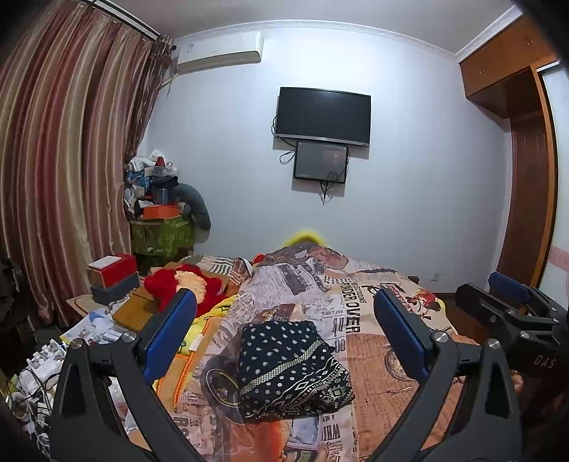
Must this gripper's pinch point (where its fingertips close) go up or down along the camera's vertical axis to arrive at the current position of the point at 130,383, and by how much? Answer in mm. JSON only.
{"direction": "down", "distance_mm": 19}

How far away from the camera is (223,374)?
36.4 cm

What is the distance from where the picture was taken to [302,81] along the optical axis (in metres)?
1.51

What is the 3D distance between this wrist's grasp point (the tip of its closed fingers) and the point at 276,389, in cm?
29.1

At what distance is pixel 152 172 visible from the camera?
150.6 cm

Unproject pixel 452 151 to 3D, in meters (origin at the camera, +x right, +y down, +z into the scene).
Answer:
(1.498, -0.697, 1.441)

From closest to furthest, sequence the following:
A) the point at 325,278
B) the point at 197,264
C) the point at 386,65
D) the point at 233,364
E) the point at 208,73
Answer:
1. the point at 233,364
2. the point at 325,278
3. the point at 197,264
4. the point at 386,65
5. the point at 208,73

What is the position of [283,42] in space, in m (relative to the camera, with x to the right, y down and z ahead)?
(-0.011, -1.689, 1.444)

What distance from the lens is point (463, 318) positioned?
52.42 inches

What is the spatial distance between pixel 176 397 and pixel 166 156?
6.698 ft

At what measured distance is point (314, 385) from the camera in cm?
30.1

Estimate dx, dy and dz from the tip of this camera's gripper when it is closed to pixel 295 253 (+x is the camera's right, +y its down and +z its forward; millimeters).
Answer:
(49, 80, 882)

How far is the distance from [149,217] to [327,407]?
61.53 inches

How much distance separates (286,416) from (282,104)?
71.11 inches

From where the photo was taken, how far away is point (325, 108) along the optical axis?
1487 millimetres

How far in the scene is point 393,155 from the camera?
5.057ft

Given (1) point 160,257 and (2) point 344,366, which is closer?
(2) point 344,366

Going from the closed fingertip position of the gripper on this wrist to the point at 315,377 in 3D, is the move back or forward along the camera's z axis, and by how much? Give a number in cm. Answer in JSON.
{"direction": "forward", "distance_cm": 19.6}

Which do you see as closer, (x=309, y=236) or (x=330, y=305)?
(x=330, y=305)

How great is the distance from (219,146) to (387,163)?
140.0 cm

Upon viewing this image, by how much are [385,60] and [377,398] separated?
2236 millimetres

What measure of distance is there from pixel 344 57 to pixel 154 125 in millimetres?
1920

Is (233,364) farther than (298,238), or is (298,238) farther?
(298,238)

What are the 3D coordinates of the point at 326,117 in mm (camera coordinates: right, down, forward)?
(320, -855, 1499)

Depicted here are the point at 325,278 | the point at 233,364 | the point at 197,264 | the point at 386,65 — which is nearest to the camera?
the point at 233,364

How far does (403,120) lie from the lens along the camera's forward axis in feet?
4.81

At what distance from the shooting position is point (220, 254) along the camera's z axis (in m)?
1.90
